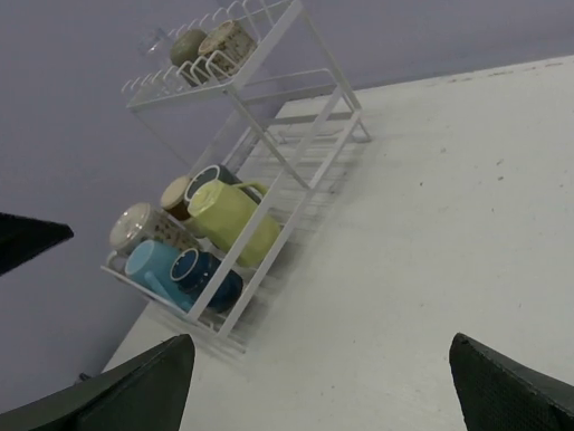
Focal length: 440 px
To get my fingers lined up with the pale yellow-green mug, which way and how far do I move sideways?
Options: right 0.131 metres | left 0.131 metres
left 0.131 metres
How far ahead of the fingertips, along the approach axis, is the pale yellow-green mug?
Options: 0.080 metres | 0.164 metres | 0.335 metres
0.335 metres
